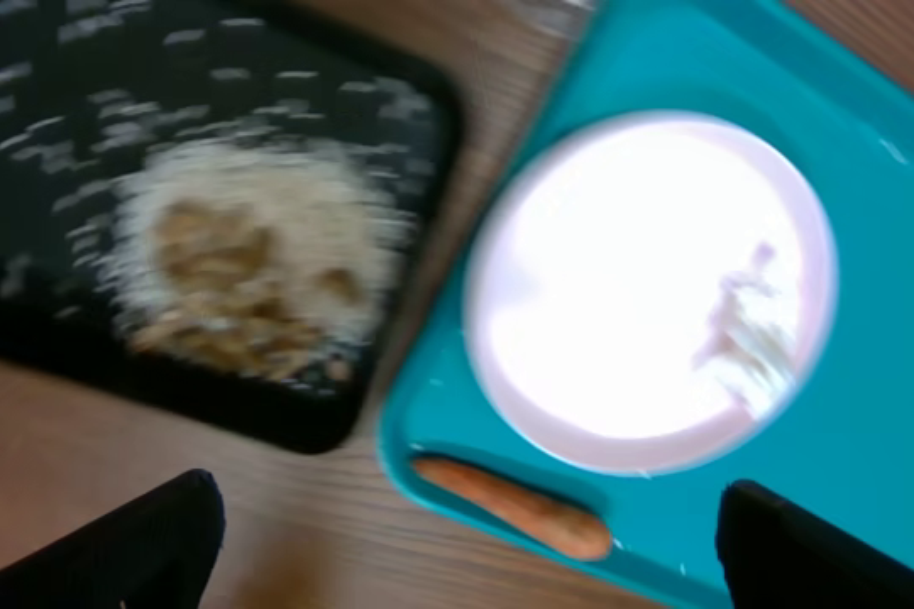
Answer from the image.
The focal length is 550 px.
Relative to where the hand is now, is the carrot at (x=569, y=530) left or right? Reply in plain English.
To center on the carrot, the arm must translate right.

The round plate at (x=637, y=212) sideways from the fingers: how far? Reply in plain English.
The lateral offset of the round plate from the gripper fingertips is 8.3 cm to the right.

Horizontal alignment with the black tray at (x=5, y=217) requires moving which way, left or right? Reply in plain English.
With respect to the fingers, the black tray is located on the left.

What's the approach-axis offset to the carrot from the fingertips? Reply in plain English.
The remaining forward travel before the fingers are even with the carrot is 15.0 cm.

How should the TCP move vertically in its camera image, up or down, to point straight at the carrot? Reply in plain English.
To aim directly at the carrot, the end effector must shift, in its own camera frame, down.

